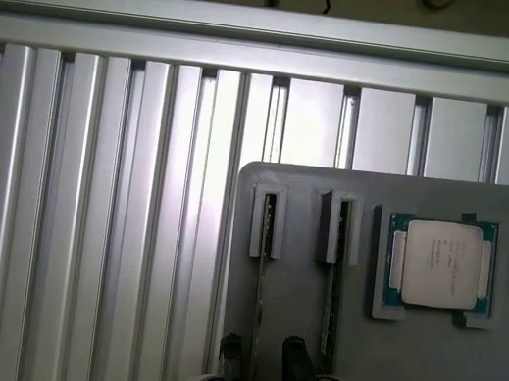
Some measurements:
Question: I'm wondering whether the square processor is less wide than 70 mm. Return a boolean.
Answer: true

